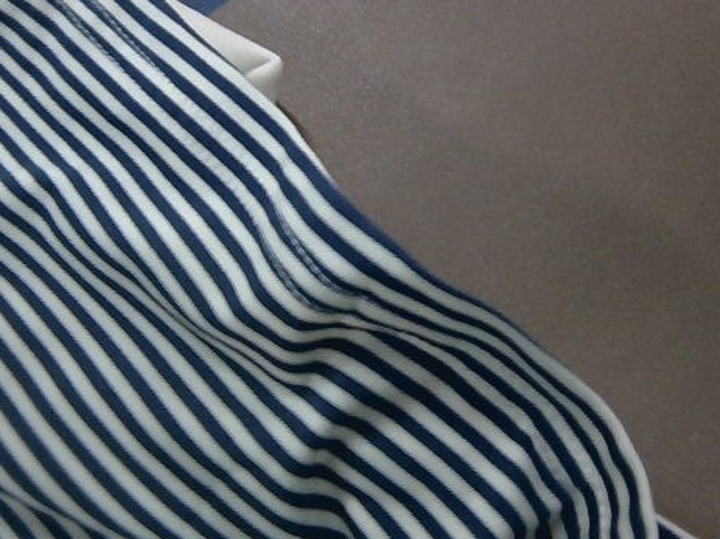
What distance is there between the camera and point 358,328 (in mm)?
158

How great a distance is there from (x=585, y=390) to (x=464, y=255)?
4.6 cm

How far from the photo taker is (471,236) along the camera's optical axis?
0.178 m

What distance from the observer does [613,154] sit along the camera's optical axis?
7.04 inches

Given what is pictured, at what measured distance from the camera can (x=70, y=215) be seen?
0.565ft

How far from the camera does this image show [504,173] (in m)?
0.181

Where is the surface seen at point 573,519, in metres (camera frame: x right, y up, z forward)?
(0.043, -0.050, 0.146)

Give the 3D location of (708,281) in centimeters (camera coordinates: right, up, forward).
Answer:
(8.2, -0.3, 16.8)

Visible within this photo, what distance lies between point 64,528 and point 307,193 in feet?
0.300

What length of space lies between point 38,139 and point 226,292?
2.73 inches

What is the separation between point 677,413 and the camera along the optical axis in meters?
0.161

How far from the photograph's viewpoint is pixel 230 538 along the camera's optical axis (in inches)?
6.11

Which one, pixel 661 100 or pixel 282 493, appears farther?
pixel 661 100

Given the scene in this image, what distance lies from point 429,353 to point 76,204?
91 mm

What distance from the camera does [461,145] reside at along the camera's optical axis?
0.185 m

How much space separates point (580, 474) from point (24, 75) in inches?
6.60

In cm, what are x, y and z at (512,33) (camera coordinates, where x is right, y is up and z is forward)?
(4.1, 6.4, 19.1)

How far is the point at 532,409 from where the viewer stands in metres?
0.152

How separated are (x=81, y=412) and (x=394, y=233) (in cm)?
8.3

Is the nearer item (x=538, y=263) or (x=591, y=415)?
(x=591, y=415)
